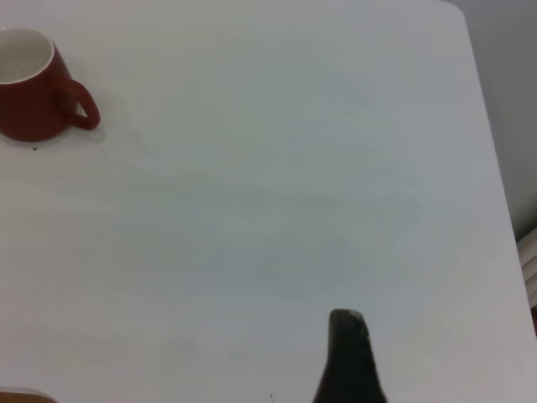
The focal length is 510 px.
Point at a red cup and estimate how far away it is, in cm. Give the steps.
Position in the image: (39, 96)
Edges: (49, 39), (49, 138)
Size in the image = 138 - 39 = 99 px
Physical size ≈ 10.3 cm
Distance from the camera = focal length * physical size / size in the image = 510 * 10.3 / 99 = 53.1 cm
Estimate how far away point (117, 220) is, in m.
0.52
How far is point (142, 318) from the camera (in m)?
0.47
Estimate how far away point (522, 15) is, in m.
0.71
